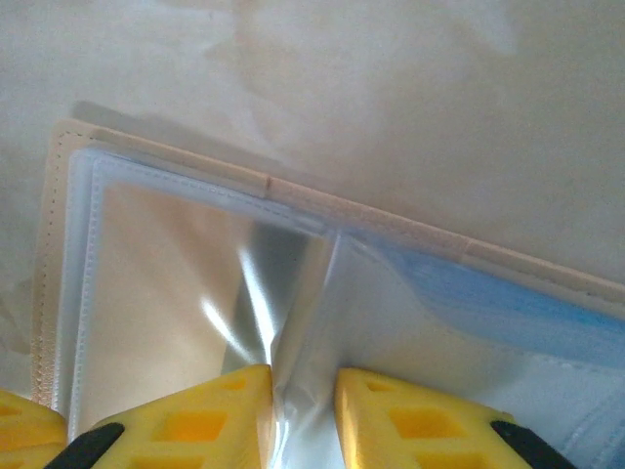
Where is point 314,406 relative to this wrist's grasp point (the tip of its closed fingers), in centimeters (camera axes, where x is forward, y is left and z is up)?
(-0.6, 0.0, -0.3)

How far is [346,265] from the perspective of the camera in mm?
80

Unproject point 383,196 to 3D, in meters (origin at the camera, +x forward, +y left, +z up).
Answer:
(0.082, -0.015, 0.009)

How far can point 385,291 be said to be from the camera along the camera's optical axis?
7.9 cm

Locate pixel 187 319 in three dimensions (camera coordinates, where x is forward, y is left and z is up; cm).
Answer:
(9.4, 3.1, -2.0)

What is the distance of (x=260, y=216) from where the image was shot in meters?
0.08

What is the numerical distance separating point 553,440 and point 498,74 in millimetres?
73

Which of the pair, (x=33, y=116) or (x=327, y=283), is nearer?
(x=327, y=283)

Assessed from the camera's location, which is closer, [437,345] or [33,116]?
[437,345]

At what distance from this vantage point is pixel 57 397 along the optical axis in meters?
0.12

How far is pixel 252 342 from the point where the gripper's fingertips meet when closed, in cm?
1.9

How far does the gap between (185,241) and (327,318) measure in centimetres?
3.8

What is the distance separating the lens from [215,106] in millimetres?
89

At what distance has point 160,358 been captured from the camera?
99 millimetres

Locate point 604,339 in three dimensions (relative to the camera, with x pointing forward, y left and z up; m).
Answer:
(0.072, -0.056, -0.019)

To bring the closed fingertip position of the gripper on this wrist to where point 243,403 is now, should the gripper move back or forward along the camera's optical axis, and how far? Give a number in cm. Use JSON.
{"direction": "back", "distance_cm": 2.3}

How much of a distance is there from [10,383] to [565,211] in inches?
6.66

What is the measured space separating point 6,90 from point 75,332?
7.0cm

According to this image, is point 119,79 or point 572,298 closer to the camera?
point 572,298

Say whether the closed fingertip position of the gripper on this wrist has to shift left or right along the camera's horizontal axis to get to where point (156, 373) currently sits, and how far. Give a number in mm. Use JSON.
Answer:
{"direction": "left", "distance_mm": 42}

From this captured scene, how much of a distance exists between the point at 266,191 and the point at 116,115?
0.04 metres

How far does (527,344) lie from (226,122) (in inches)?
3.16

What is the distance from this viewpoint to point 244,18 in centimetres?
8.3

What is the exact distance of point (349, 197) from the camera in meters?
0.08

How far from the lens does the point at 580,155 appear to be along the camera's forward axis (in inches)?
2.79
